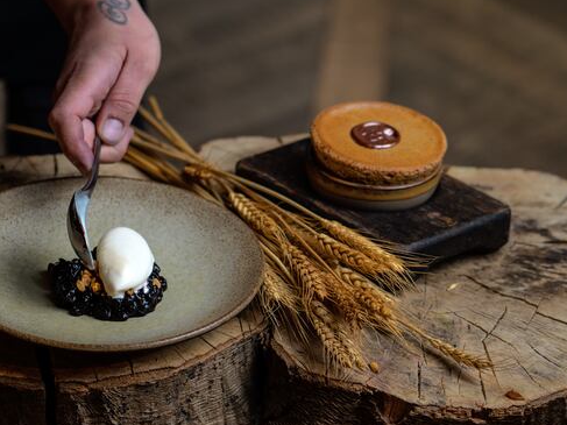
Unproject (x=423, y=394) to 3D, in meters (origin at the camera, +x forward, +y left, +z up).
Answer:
(1.12, -0.15, -0.19)

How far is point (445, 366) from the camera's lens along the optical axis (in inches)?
45.7

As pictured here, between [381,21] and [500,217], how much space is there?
221 cm

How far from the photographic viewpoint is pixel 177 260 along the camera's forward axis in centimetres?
122

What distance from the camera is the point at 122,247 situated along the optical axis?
3.68ft

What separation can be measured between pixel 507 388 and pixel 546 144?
182 cm

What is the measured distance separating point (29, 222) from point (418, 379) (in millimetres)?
491

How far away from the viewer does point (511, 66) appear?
3249 millimetres

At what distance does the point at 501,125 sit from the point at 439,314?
1792 millimetres

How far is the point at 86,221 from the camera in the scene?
1.27 metres

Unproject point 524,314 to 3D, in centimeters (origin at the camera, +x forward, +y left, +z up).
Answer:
(124, -28, -12)

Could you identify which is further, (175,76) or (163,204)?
(175,76)

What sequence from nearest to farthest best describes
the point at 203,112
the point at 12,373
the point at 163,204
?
the point at 12,373 → the point at 163,204 → the point at 203,112

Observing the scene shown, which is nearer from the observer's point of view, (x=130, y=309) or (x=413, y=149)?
(x=130, y=309)

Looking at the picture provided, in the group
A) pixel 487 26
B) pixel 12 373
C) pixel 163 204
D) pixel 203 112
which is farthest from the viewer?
pixel 487 26

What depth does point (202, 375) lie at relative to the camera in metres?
1.13

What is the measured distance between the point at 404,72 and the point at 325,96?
11.6 inches

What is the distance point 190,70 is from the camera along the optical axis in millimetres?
3112

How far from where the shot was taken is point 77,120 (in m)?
1.26

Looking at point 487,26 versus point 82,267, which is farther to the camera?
point 487,26

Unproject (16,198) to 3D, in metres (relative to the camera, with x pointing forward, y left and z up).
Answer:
(1.27, 0.32, 0.02)

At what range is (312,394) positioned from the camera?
1149mm

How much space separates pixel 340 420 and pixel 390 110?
45cm
